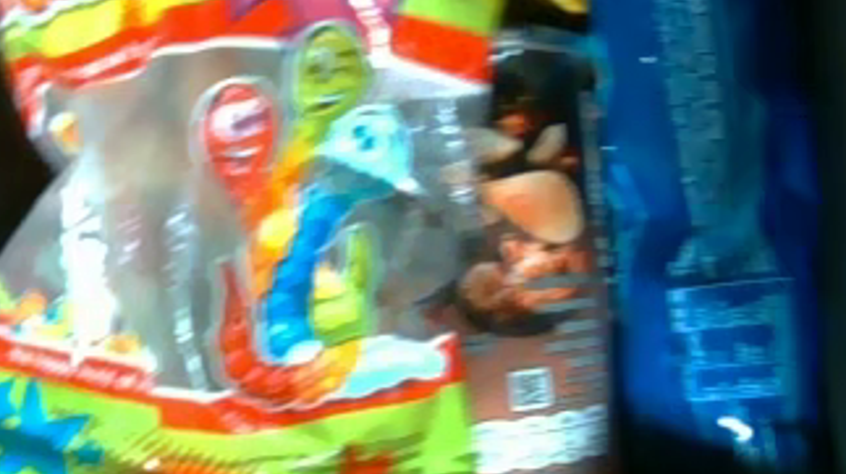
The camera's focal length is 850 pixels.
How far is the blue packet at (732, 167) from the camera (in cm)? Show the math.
Real span ≈ 4.1 cm
Endpoints: (606, 178), (809, 161)
Span in pixels = √((809 - 606)² + (178 - 161)²) = 204 px
Distance = focal length · real span / span in pixels = 850 · 4.1 / 204 = 17.1 cm
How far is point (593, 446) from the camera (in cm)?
17.3
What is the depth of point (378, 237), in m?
0.161
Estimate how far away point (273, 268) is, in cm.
16.3
